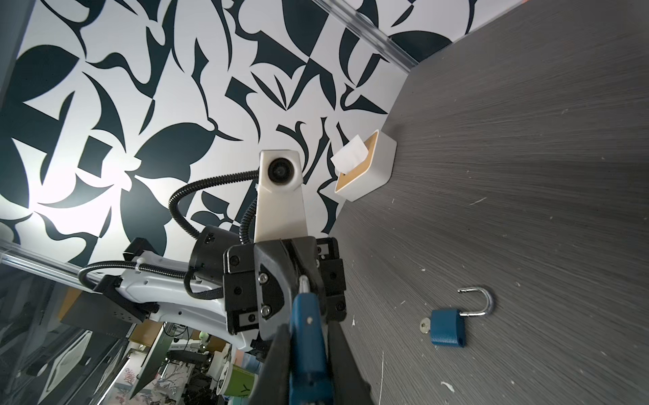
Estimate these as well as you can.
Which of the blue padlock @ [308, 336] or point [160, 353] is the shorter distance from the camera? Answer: blue padlock @ [308, 336]
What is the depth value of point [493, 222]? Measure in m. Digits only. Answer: 0.28
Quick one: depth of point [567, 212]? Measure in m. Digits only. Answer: 0.22
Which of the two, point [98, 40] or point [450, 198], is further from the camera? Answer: point [98, 40]
